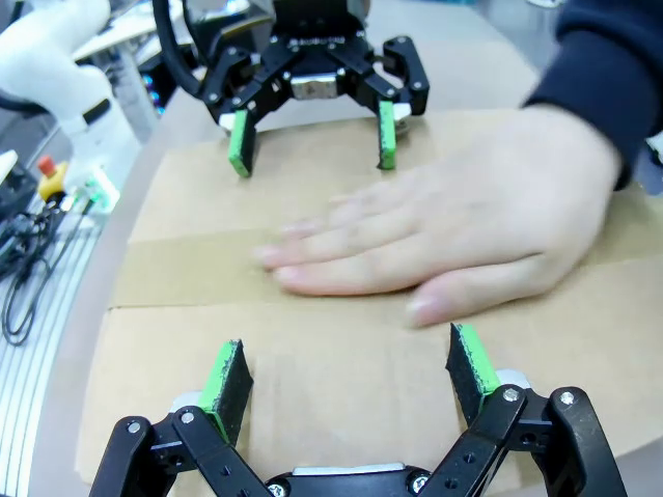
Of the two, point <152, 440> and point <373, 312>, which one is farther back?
point <373, 312>

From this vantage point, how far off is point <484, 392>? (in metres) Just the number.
0.098

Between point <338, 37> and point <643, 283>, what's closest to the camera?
point <643, 283>

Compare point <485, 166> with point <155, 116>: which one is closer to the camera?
point <485, 166>

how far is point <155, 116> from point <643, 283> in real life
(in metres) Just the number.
2.159

